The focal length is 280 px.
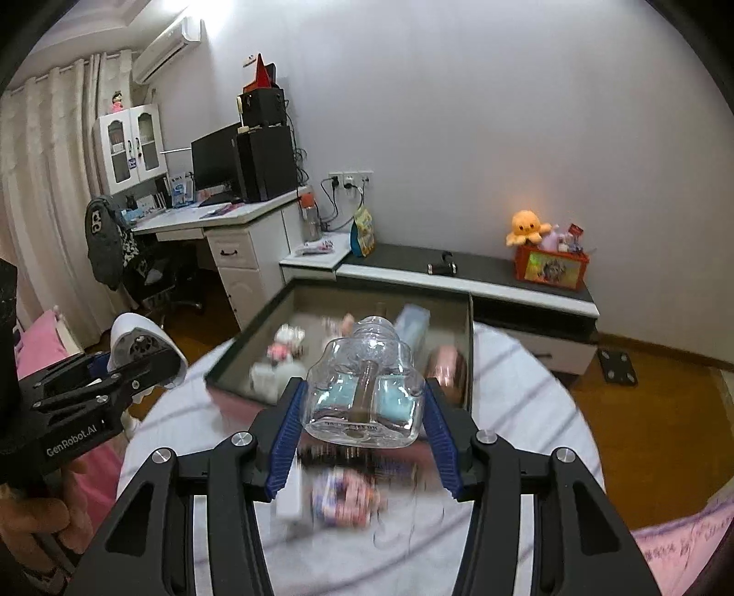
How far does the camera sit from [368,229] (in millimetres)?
1364

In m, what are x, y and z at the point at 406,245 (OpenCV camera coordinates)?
(0.236, -0.361, 1.440)

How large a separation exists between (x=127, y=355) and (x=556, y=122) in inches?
58.15

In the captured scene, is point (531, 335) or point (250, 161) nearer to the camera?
point (531, 335)

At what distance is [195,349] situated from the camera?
1.509 m

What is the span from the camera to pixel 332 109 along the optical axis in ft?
3.772

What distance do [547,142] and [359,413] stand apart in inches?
54.22

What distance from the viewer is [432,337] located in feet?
1.273

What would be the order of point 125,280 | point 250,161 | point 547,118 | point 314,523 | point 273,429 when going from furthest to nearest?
point 125,280 → point 250,161 → point 547,118 → point 314,523 → point 273,429

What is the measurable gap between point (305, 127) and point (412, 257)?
915mm

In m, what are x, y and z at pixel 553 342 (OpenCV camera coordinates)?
(0.809, 0.117, 0.995)

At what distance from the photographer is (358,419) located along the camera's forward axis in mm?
104

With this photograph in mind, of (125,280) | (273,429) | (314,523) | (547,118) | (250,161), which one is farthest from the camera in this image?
(125,280)

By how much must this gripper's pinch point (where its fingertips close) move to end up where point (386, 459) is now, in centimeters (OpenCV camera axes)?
(2.2, 9.6, 10.6)

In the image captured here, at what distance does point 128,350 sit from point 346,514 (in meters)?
0.202

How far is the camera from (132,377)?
0.117 meters

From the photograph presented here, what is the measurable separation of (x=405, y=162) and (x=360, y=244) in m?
0.465

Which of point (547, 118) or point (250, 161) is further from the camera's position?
point (250, 161)

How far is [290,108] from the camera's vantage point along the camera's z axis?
120.8 cm

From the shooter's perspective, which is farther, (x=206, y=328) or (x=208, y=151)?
(x=206, y=328)

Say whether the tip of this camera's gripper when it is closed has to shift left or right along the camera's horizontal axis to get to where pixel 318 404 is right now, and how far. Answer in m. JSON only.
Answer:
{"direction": "left", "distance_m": 0.019}

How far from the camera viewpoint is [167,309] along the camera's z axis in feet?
5.727

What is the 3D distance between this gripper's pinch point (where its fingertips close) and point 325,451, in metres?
0.153

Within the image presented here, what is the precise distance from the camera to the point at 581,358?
0.965 metres

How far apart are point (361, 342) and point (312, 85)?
5.126ft

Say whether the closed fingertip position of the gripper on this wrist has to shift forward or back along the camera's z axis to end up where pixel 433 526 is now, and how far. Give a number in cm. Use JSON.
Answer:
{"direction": "forward", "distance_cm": 5.8}

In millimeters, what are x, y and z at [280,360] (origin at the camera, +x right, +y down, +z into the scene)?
(-105, 58, 353)
